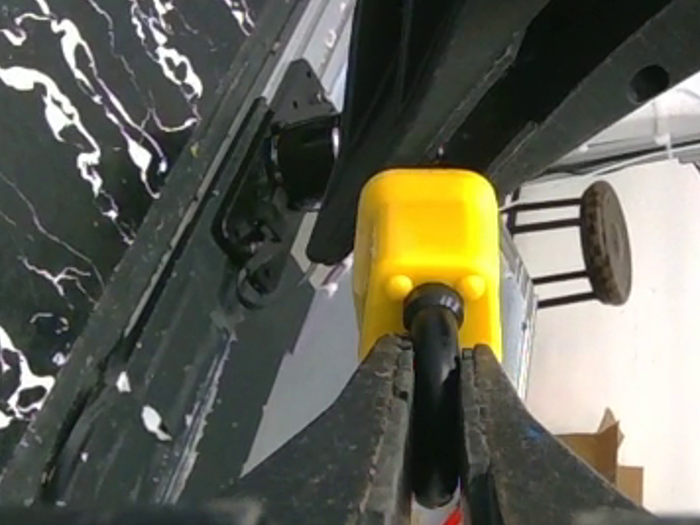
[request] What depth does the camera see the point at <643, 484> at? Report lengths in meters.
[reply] 2.502 meters
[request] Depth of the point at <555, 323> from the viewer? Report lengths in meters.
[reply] 3.021 meters
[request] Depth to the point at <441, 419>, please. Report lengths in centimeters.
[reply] 11.9 centimeters
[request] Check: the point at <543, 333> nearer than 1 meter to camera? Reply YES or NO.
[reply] NO
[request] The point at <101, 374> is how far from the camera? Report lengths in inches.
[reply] 18.6 inches
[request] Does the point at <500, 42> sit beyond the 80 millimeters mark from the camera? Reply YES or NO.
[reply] YES
